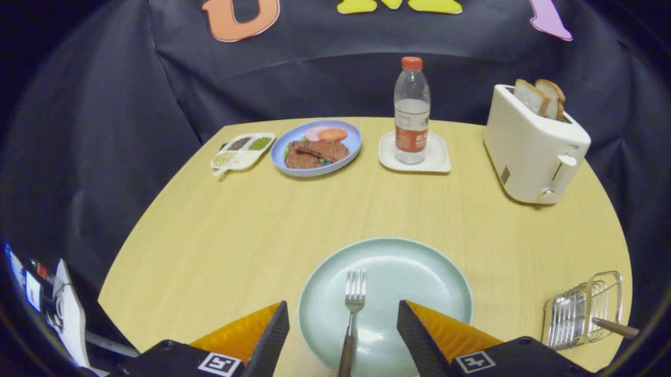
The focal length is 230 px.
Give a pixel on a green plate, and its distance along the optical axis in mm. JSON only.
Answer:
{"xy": [410, 280], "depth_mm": 254}

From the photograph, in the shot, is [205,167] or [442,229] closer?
[442,229]

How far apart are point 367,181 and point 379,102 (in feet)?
1.272

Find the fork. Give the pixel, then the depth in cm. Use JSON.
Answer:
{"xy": [348, 335], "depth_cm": 19.9}

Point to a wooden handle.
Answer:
[616, 328]

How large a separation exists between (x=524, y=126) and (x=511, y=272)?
242mm

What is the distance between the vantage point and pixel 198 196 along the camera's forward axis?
46.9 cm

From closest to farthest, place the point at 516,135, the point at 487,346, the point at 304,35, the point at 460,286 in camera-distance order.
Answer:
the point at 487,346 → the point at 460,286 → the point at 516,135 → the point at 304,35

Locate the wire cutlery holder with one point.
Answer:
(580, 313)

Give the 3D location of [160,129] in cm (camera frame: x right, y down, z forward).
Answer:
(-66.2, -27.3, 67.0)

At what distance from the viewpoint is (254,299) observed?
0.272 m

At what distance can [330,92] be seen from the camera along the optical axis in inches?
26.41

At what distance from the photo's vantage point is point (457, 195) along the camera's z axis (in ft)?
1.159

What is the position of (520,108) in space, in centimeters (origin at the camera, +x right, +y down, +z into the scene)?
(28.4, -15.2, 25.5)

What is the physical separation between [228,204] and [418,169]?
0.374 metres

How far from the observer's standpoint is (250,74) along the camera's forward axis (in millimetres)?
656

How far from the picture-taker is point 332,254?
0.275 m

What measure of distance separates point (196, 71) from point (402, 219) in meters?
0.902

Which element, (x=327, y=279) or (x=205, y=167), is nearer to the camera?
(x=327, y=279)

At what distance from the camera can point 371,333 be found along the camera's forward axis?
0.698 feet

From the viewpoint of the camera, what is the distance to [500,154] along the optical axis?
13.74 inches
